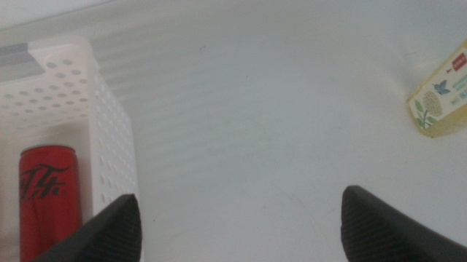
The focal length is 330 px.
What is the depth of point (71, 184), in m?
0.349
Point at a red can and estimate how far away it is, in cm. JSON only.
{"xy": [48, 200], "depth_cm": 31.3}
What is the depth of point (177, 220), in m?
0.377
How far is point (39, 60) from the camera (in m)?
0.299
